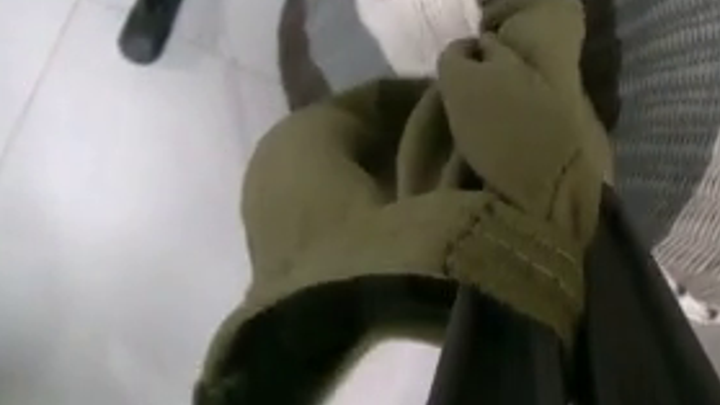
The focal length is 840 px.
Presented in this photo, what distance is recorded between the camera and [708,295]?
0.58 meters

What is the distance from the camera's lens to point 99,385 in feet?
2.75

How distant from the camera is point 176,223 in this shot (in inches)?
34.22

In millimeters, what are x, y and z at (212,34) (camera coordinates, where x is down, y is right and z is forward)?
(-172, -147, 891)

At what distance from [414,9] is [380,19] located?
5.0 centimetres

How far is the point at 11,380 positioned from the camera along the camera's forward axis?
81.5 centimetres

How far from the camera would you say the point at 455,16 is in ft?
1.65

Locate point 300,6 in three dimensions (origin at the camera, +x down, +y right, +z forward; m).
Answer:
(-0.190, -0.054, 0.832)

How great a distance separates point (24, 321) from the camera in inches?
32.32

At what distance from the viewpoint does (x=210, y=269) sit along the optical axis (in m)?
0.88

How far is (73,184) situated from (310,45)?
27.2 centimetres

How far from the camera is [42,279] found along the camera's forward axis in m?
0.83

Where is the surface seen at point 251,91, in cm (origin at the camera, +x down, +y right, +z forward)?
(-11.6, -10.9, 90.1)

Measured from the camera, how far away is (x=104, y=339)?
84.3cm
